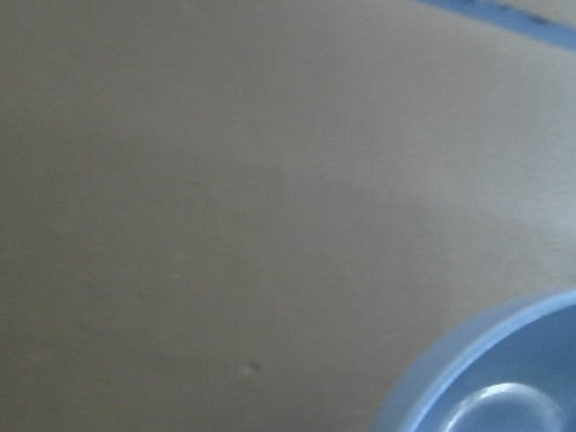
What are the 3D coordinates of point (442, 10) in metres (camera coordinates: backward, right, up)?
(-0.229, 0.063, 0.084)

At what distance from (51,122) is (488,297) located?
187 millimetres

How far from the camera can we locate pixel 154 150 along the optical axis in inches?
8.16

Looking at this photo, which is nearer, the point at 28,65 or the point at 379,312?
the point at 28,65

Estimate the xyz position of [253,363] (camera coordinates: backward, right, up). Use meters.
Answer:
(-0.220, -0.013, -0.058)

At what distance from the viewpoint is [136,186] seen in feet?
0.678

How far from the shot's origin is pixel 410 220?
23.2cm

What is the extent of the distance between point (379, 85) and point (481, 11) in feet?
0.181

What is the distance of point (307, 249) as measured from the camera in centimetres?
22.3

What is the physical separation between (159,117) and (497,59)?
0.142m

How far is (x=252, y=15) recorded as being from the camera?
0.696 feet

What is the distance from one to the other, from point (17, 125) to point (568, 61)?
22.3 cm

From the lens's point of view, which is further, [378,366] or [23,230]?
[378,366]

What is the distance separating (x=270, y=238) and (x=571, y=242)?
0.138m

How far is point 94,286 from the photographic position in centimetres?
20.5

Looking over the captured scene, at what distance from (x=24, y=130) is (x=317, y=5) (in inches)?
4.56

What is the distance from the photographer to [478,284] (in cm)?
24.0

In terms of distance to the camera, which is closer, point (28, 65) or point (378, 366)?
point (28, 65)

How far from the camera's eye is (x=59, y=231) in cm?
20.2

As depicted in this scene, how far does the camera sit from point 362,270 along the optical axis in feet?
0.748

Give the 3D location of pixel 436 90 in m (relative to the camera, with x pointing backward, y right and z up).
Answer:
(-0.231, 0.061, 0.052)
